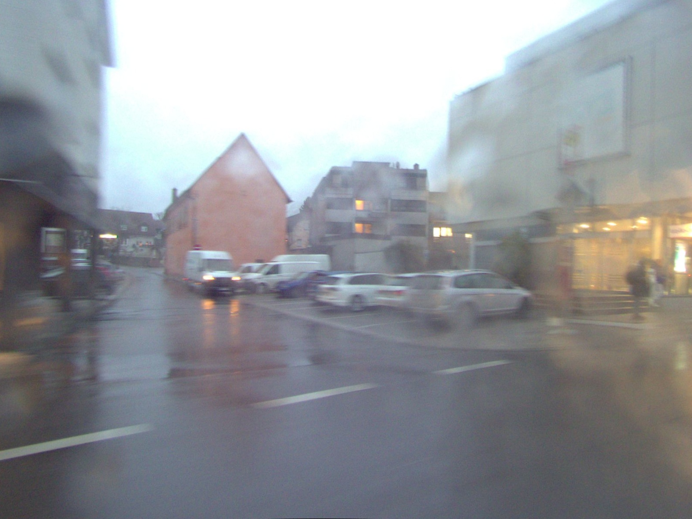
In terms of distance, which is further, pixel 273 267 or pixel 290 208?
pixel 290 208

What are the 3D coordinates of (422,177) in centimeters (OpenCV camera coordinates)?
(961, -1001, 5445)

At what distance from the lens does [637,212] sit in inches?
690

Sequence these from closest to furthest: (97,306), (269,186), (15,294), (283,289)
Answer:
(15,294), (97,306), (283,289), (269,186)

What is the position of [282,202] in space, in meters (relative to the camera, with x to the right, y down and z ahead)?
(-5.74, -4.92, 38.19)

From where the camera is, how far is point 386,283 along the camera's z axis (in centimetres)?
1478

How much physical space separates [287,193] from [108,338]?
100 ft

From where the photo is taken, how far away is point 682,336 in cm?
1086

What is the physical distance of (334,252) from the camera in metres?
40.9

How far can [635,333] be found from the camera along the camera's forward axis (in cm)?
986

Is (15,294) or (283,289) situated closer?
(15,294)

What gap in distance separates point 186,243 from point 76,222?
23.1 metres

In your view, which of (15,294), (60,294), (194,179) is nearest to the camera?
(15,294)

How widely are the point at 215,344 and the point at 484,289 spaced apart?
2750 centimetres

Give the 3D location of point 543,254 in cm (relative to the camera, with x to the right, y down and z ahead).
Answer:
(946, -20, 2098)

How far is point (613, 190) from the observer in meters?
18.3

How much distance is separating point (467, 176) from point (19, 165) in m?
22.0

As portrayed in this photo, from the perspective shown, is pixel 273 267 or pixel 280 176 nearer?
pixel 273 267

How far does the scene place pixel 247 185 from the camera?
36454 mm

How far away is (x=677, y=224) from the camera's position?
54.8 feet

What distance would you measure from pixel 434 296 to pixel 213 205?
89.6 ft

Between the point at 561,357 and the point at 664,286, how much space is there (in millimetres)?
10501

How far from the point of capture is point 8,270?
732 centimetres
